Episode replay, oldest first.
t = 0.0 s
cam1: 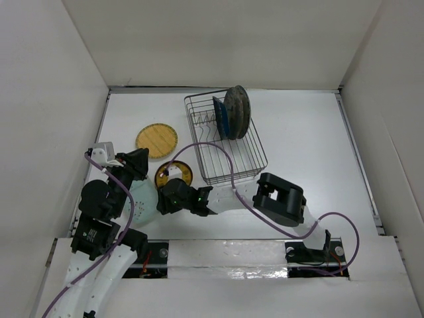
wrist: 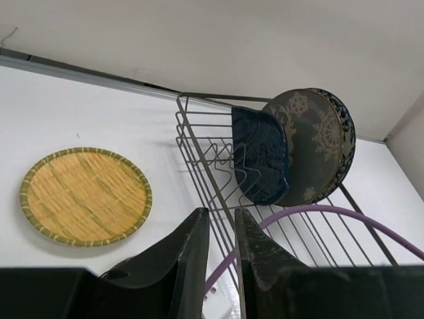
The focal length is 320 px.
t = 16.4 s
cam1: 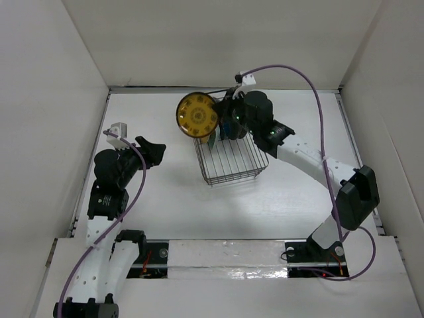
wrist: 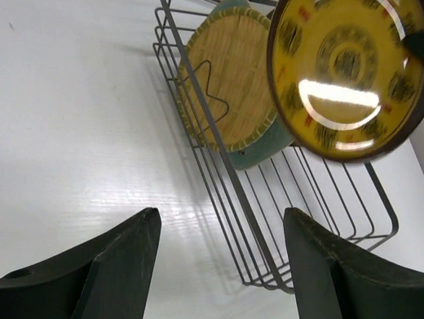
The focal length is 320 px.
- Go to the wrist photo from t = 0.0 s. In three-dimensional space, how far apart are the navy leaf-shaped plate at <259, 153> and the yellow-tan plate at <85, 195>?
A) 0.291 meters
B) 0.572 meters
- A
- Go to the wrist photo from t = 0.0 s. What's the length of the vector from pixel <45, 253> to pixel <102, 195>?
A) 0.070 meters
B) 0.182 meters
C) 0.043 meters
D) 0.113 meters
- D
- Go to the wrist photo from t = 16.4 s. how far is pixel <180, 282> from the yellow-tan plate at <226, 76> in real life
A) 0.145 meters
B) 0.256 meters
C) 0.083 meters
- B
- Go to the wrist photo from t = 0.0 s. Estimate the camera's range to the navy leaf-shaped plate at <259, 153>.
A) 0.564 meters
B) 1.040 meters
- A
